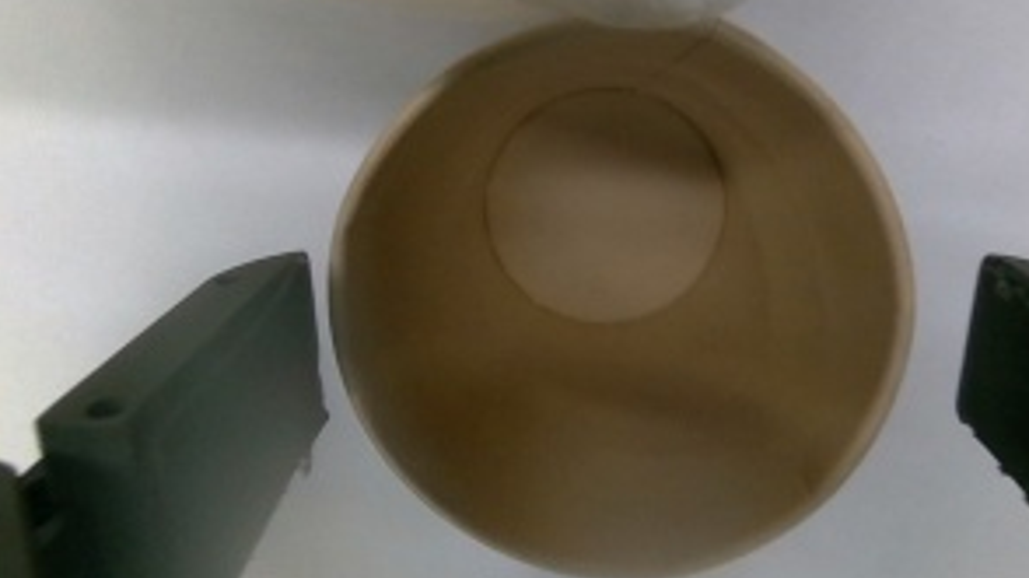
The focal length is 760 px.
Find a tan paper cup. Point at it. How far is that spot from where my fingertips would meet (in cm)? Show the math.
Where the fingertips would meet: at (629, 285), depth ≈ 11.2 cm
Tan paper cup: at (617, 281), depth ≈ 17.2 cm
Ahead = object depth − fingertip depth = 17.2 − 11.2 = 6.0 cm
Right of the fingertips ≈ 0.2 cm
Down from the fingertips ≈ 0.3 cm
Distance = √(ahead² + right² + down²) = √(6.0² + 0.2² + 0.3²) = 6.0 cm
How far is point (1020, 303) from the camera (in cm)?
8.7
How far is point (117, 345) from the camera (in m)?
0.181
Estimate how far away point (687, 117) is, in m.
0.163
